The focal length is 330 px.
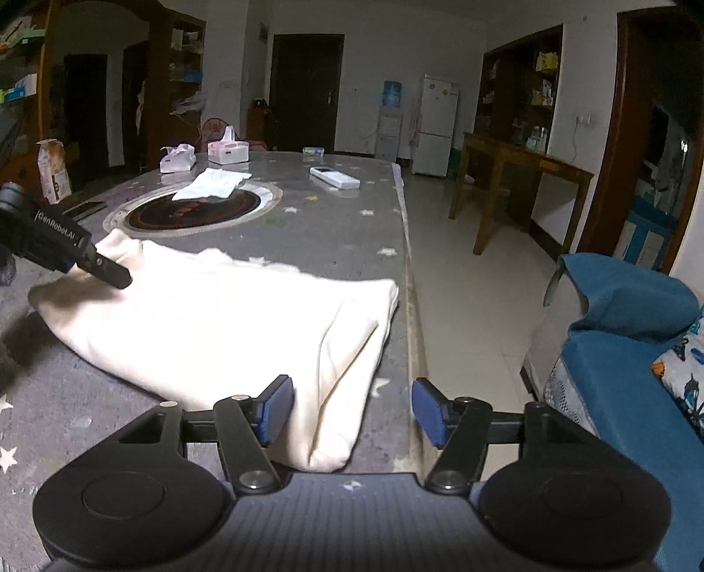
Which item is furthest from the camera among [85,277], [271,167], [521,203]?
[521,203]

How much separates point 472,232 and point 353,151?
283.2cm

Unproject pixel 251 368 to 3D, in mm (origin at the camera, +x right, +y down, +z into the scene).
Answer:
(-52, 33, 162)

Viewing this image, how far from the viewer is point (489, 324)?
4.842 feet

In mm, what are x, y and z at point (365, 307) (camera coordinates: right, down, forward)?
(10, 2, 244)

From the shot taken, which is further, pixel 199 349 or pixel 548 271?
pixel 548 271

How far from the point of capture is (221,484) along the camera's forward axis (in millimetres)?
51

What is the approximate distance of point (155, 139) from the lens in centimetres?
298.0

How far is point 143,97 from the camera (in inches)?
103.98

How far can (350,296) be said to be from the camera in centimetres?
25.1

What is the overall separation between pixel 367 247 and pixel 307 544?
358 mm

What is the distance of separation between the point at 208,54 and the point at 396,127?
2861 millimetres

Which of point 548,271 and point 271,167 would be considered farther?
point 548,271

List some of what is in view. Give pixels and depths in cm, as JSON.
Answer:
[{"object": "grey star-patterned table", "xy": [334, 236], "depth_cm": 39.9}, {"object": "blue sofa", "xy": [624, 335], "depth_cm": 78.9}, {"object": "cream garment", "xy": [219, 321], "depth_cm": 20.6}]

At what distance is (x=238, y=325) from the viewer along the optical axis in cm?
20.5

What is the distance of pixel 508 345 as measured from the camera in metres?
1.358

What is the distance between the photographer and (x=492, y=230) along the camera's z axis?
2.643m

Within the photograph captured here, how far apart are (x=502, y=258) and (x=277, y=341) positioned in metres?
2.300
